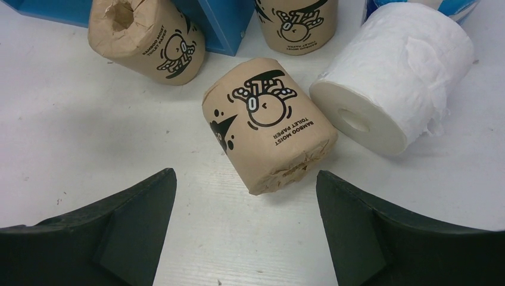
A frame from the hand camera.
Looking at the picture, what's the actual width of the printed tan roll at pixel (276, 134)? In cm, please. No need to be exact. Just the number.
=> 10
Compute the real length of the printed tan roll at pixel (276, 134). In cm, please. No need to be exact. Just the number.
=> 14
